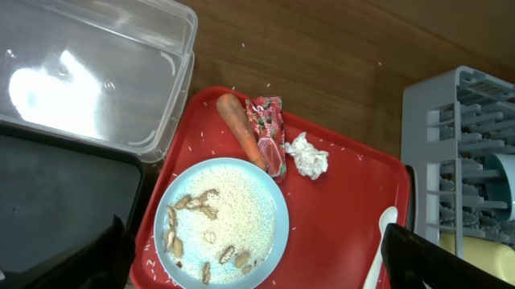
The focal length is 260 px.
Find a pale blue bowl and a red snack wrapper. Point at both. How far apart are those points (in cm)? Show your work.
Pale blue bowl: pixel (258, 275), depth ~ 36.5 cm
Red snack wrapper: pixel (263, 107), depth ~ 40.0 cm
Difference across the image ~ 24.2 cm
Depth difference = 40.0 - 36.5 = 3.5 cm
Total distance = sqrt(difference across the image**2 + depth difference**2) = sqrt(24.2**2 + 3.5**2) = 24.5 cm
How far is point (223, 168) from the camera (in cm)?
37.8
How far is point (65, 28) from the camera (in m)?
0.356
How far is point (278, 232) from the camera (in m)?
0.383
